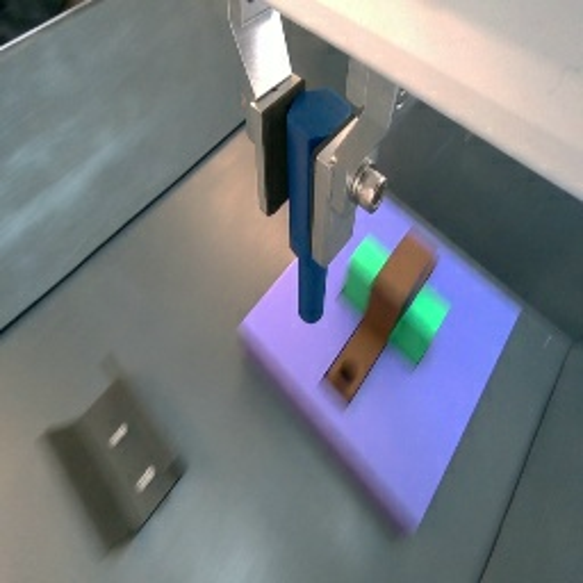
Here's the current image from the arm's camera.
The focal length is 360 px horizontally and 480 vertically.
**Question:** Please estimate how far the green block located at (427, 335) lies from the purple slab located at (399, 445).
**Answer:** approx 8.4cm

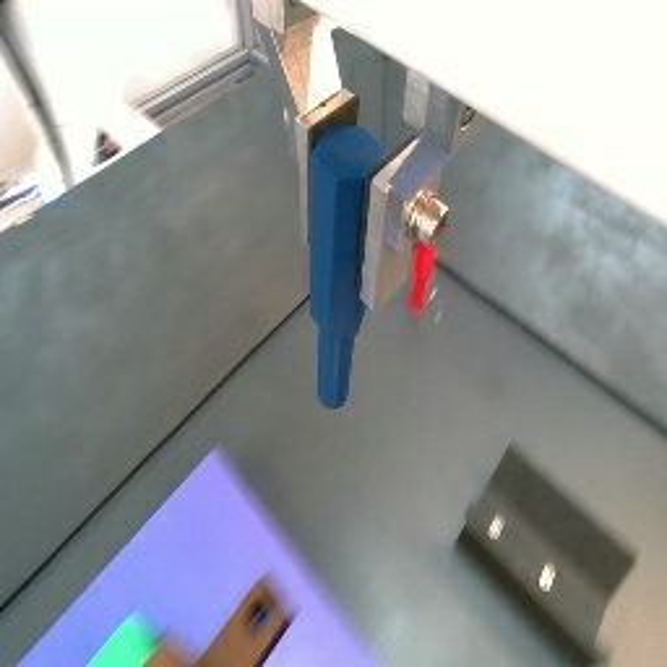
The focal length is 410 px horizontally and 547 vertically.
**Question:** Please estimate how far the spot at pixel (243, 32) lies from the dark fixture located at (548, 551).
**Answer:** approx 96.0cm

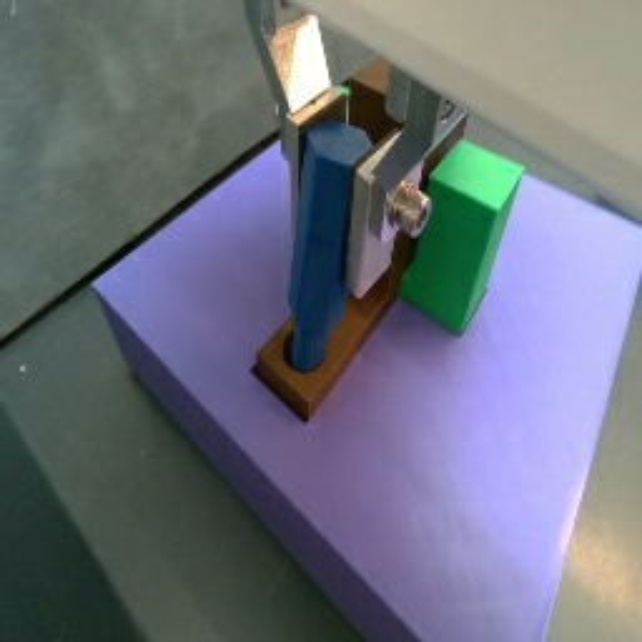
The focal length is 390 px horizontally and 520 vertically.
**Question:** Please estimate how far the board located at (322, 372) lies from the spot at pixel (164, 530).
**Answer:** approx 10.4cm

